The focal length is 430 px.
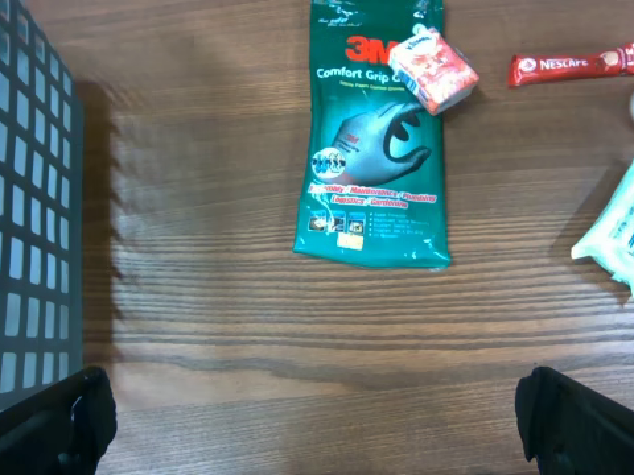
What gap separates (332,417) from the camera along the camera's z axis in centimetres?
36.1

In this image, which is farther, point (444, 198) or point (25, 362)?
point (444, 198)

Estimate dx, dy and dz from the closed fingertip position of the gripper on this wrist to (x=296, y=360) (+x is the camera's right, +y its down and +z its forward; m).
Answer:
(-0.018, 0.074, 0.278)

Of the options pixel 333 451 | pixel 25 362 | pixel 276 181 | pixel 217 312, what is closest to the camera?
pixel 25 362

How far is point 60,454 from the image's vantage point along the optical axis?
8.0 cm

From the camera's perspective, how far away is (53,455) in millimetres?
78

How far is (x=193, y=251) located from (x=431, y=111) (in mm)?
257

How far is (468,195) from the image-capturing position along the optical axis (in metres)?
0.406

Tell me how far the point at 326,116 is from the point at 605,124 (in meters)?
0.280

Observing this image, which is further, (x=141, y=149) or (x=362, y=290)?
(x=141, y=149)

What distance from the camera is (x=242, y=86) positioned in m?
0.442

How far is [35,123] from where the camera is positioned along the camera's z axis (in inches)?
12.58

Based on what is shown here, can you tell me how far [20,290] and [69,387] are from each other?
24.6 centimetres

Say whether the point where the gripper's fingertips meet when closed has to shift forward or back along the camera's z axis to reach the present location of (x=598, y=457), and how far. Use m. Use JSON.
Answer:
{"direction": "back", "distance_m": 0.023}

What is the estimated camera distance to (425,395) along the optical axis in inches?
14.32

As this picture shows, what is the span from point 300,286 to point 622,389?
292 mm

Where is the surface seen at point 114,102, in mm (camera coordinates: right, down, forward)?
(-208, -139, 441)

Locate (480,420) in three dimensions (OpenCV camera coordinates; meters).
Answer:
(0.138, 0.154, 0.358)

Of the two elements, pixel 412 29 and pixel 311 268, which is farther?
pixel 412 29

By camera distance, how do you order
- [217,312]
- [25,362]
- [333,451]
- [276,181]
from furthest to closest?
1. [276,181]
2. [217,312]
3. [333,451]
4. [25,362]

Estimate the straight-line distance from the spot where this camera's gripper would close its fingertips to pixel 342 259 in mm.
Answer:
283

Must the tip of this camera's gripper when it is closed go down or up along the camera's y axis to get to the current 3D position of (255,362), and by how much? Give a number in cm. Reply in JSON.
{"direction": "down", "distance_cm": 7.5}

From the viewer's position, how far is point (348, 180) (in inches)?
15.25

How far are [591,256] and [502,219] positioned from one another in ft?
0.262

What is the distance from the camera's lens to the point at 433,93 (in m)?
0.391

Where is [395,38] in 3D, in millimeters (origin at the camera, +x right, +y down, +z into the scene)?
(79, -201, 430)

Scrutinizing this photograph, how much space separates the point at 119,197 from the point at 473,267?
0.341 metres
